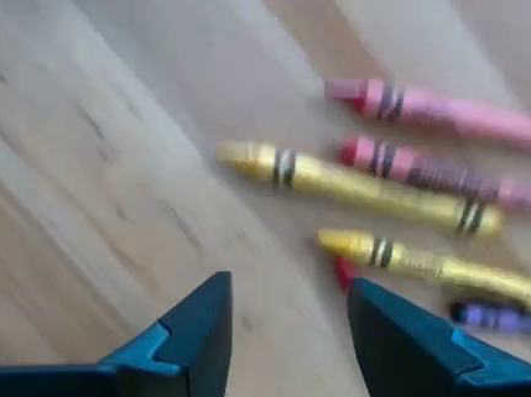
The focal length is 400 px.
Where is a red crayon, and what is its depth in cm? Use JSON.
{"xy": [401, 105], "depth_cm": 12.3}
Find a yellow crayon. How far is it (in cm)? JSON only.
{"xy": [292, 171], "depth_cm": 12.5}
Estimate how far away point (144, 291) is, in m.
0.14
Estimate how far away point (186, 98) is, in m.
0.12
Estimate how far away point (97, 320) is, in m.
0.14
